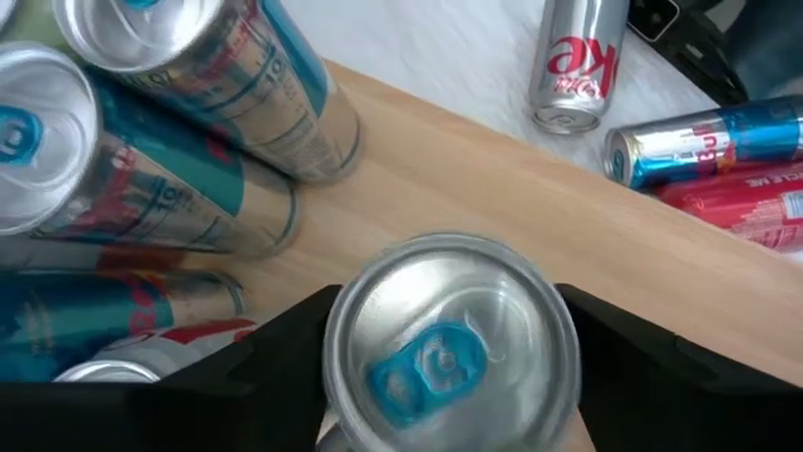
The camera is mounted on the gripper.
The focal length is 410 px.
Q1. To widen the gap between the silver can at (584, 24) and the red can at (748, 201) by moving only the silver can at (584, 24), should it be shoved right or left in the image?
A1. left

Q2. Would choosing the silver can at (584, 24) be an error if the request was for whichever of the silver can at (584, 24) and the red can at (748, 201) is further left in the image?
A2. no

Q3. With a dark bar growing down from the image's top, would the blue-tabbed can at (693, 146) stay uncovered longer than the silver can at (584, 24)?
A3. yes

